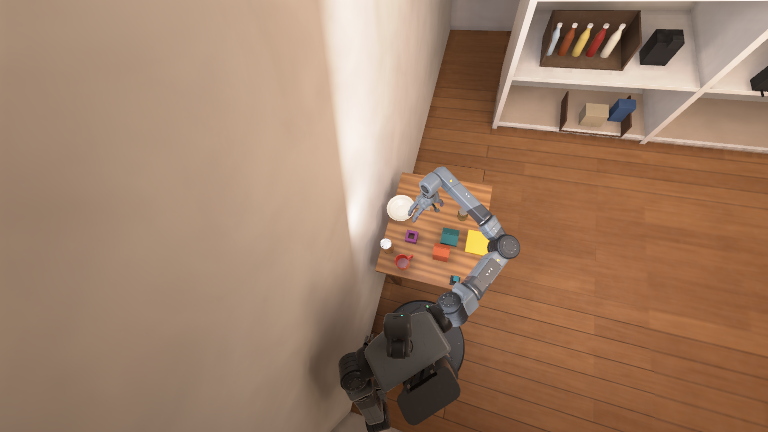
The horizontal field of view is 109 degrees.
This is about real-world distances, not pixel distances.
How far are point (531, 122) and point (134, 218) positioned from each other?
3041mm

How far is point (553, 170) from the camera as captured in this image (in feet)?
8.407

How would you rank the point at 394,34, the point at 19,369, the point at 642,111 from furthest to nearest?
the point at 642,111 → the point at 394,34 → the point at 19,369

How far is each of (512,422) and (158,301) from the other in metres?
2.332

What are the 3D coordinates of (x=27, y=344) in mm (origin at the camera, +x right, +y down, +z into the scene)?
(-451, 163, 351)

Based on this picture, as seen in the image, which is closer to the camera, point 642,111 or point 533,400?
point 533,400

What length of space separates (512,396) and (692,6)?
330.1 centimetres

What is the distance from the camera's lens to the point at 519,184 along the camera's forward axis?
256.7 cm

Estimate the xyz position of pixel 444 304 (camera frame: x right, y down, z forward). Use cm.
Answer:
(23.7, 34.7, 108.5)

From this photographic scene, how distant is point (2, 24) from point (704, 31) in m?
3.409

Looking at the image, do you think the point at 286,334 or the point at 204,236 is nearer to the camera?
the point at 204,236

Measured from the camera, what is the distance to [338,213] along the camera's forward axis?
120.8 centimetres

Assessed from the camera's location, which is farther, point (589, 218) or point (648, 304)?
point (589, 218)

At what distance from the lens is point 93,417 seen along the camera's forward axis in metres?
0.438

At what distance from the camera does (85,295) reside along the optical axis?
1.308 ft

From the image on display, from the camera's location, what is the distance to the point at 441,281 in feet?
5.289

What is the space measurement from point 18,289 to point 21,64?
260 millimetres

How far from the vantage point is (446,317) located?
1.064 metres

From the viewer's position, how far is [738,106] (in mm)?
2417

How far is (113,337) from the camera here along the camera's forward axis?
0.444 m

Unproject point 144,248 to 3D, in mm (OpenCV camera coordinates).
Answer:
(-401, 54, 464)

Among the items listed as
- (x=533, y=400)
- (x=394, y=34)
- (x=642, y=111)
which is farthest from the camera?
(x=642, y=111)

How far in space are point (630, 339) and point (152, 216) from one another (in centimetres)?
280.5
